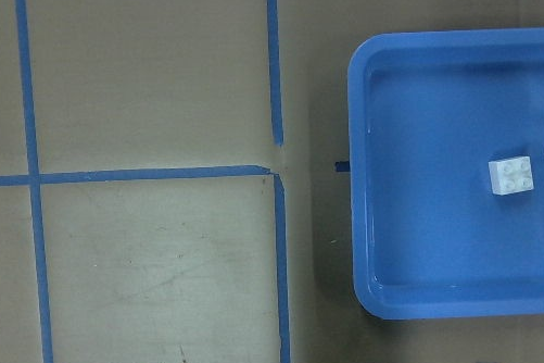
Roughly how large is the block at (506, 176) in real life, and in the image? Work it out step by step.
Actual size ≈ 3.6 cm
Edges: (491, 179), (531, 172)
Size in the image = √((531 − 491)² + (179 − 172)²) = 41 px
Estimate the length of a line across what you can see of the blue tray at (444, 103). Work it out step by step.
Actual size ≈ 26.4 cm
Edges: (486, 31), (494, 314)
Size in the image = √((494 − 486)² + (314 − 31)²) = 283 px
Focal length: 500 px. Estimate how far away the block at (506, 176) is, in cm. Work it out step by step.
Depth = focal length × actual size / size in the image = 500 × 3.6 / 41 = 43.9 cm
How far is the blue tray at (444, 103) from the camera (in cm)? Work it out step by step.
Depth = focal length × actual size / size in the image = 500 × 26.4 / 283 = 46.6 cm
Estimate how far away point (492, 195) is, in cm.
49.8
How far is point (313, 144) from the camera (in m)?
0.495
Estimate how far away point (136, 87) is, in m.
0.491
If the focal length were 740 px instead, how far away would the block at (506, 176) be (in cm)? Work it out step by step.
Depth = focal length × actual size / size in the image = 740 × 3.6 / 41 = 65.0 cm
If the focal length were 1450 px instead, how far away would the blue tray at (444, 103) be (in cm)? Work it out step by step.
Depth = focal length × actual size / size in the image = 1450 × 26.4 / 283 = 135.3 cm
